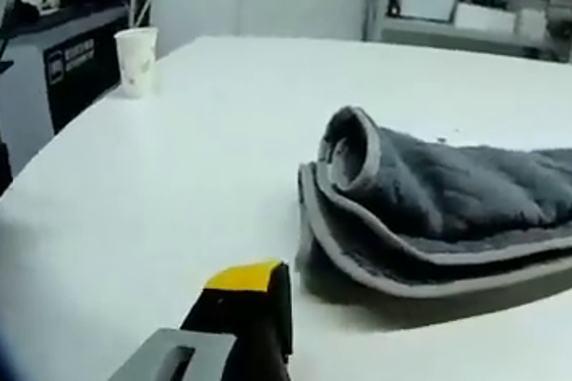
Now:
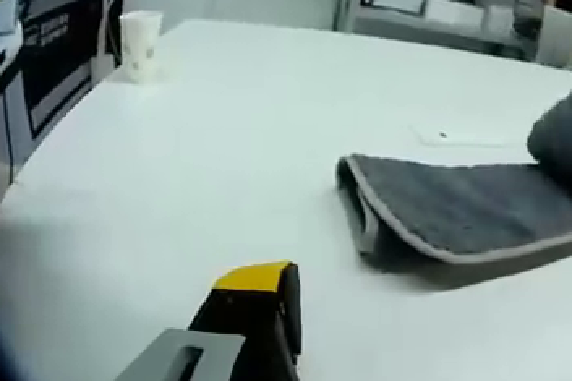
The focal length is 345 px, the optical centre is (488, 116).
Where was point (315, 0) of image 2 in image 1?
[342, 14]
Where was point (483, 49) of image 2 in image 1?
[514, 53]
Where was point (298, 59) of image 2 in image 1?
[304, 68]
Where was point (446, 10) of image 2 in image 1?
[476, 16]
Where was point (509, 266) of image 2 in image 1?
[495, 302]
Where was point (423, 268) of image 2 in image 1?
[381, 301]
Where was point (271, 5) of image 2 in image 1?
[299, 22]
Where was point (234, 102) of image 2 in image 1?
[223, 114]
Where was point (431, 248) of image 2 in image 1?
[374, 281]
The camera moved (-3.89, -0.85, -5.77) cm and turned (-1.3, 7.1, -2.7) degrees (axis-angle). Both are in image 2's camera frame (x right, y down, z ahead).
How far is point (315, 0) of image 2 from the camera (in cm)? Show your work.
In image 1: (342, 14)
Lens distortion: too large to triangulate
Depth by eye ≈ 215.6 cm
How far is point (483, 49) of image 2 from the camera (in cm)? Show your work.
In image 1: (514, 53)
Lens distortion: small
Without the rotation = (514, 53) rotated by (1.3, -7.1, 2.7) degrees = (474, 45)
Parallax in x = 474 - 483 = -9 px, too small to triangulate
Depth by eye ≈ 300.0 cm
